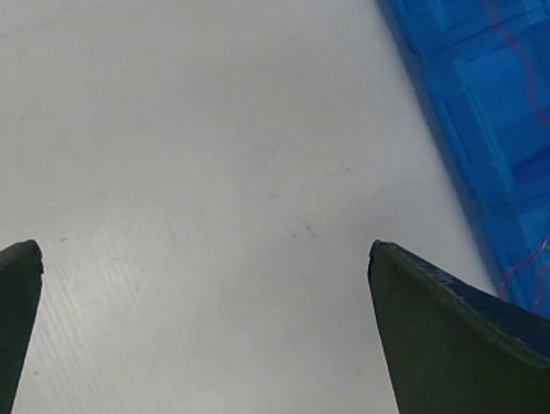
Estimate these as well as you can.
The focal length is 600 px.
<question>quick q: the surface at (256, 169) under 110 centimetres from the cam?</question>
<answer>Yes.</answer>
